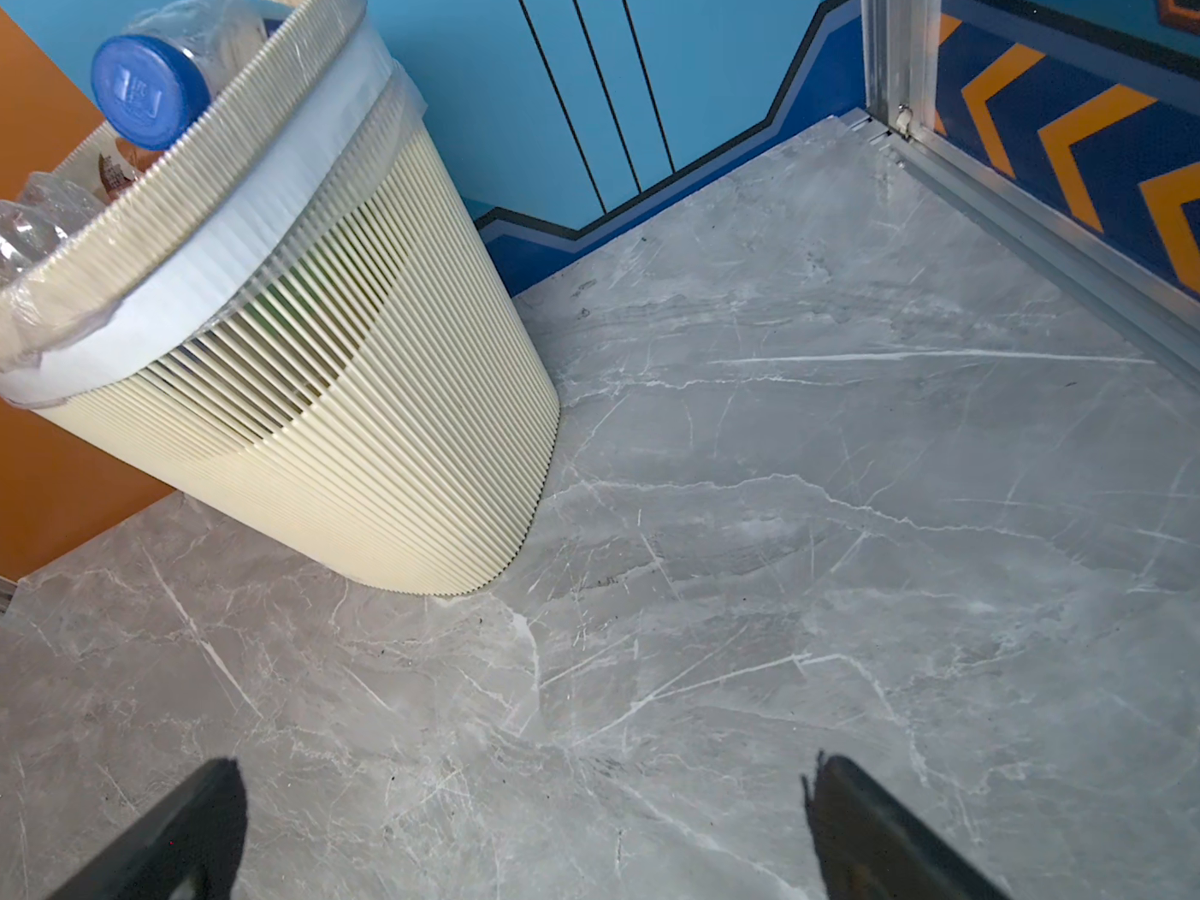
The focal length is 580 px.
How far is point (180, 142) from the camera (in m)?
0.197
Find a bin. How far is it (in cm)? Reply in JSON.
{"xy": [274, 335], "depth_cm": 24.4}
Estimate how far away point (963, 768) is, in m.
0.249
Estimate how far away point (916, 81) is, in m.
0.493
